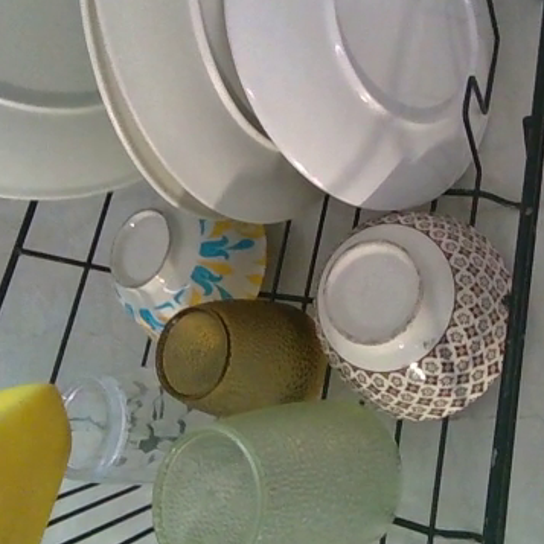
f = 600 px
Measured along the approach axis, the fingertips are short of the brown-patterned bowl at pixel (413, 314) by 6.2 inches.
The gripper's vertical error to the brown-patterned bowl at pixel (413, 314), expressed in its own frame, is 4.1 inches down.
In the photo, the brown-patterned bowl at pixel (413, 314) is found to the right of the gripper.
